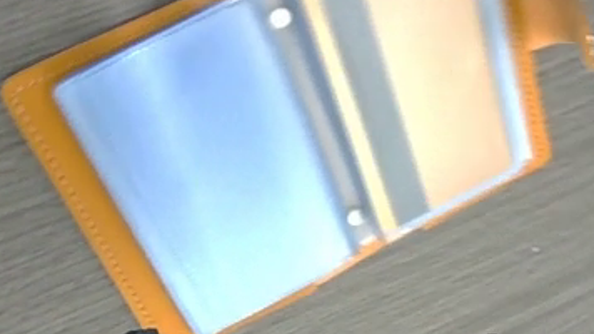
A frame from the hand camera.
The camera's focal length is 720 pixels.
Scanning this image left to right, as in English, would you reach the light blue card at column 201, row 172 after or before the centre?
before

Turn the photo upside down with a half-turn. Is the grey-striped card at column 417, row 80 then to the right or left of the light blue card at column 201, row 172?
left

